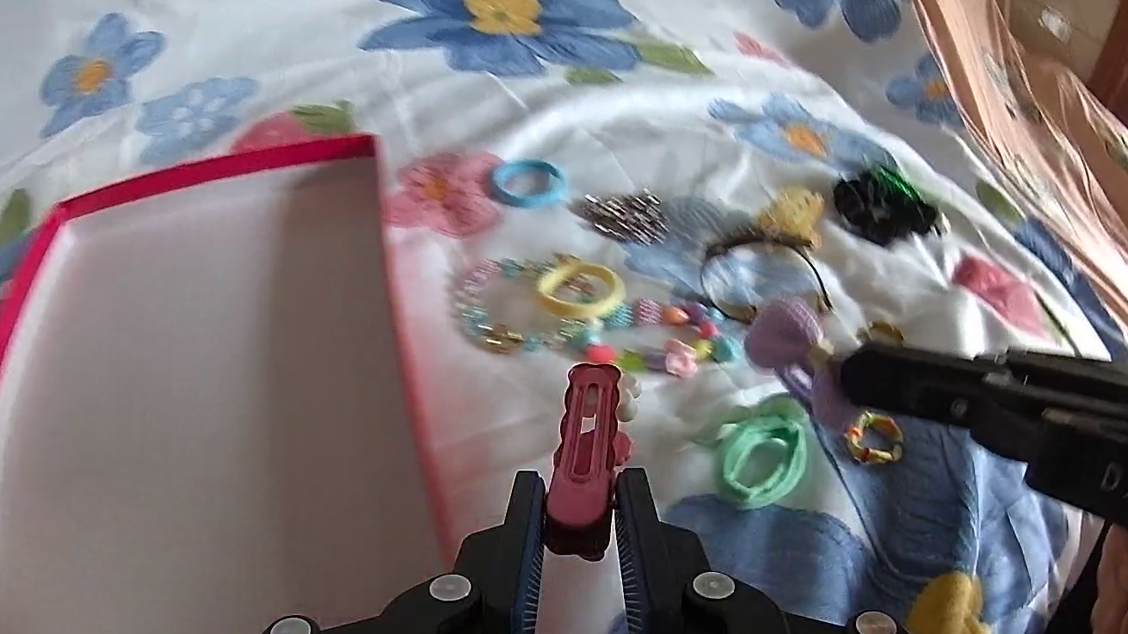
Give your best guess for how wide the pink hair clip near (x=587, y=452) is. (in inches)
0.7 inches
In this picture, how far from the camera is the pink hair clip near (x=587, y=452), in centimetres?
12.9 centimetres
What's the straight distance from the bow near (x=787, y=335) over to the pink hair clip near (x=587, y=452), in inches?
2.9 inches
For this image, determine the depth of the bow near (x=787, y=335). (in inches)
6.1 inches
